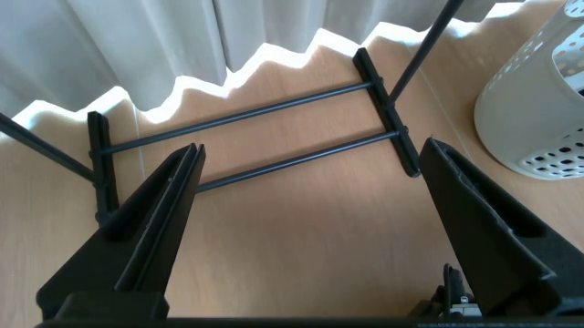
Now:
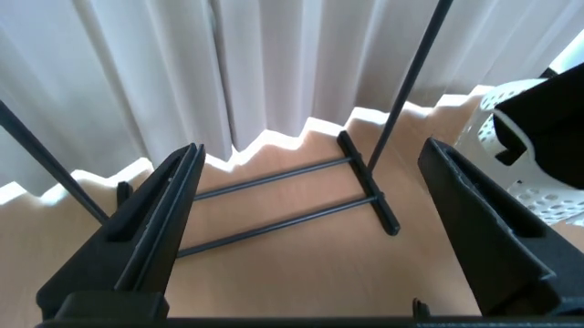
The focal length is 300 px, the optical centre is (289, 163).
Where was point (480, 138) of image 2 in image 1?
[552, 59]
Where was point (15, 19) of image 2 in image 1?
out of view
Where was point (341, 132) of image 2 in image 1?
[359, 50]
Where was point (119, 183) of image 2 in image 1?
[90, 113]
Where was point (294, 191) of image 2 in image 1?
[300, 124]
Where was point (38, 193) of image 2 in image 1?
out of view
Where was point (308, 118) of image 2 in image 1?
[318, 31]
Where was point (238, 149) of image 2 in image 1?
[233, 70]
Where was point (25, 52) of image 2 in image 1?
out of view
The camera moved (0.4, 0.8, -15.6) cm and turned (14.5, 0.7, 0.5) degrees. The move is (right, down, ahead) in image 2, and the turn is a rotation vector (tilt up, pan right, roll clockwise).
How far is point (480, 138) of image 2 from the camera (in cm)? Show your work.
Same point in image 1: (552, 59)
Lens distortion: small
With the camera's turn undone = (552, 59) rotated by (-14.5, -0.7, -0.5) degrees = (532, 137)
Shift in x = 532 − 480 = 52 px
Pixels from centre = 532 − 289 = 243 px
Depth = (focal length × move right − pixels from centre × move ahead) / shift = (300 × 0.4 − 243 × (-15.6)) / 52 = (120 − (-3790.8)) / 52 = 3910.8 / 52 = 75.2 cm
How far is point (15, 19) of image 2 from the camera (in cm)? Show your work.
Same point in image 1: out of view, so can't triangulate
Estimated depth ≈ 54.7 cm
